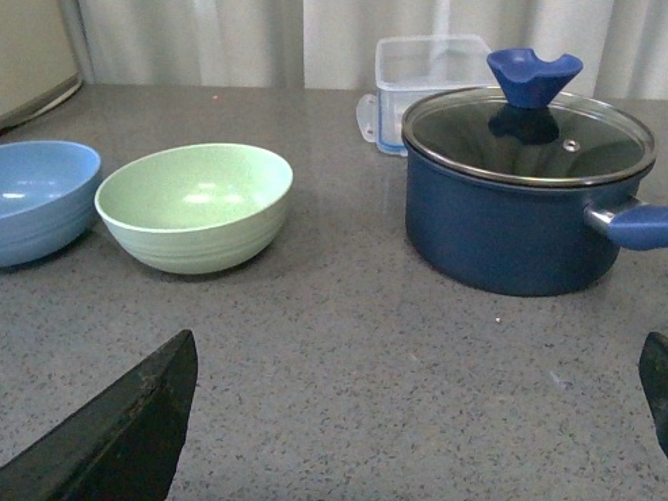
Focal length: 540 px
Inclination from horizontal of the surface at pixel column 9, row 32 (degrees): 90
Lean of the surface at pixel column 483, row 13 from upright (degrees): 4
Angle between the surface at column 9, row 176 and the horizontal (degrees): 67
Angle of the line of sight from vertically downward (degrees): 57
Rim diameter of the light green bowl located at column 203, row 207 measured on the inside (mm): 123
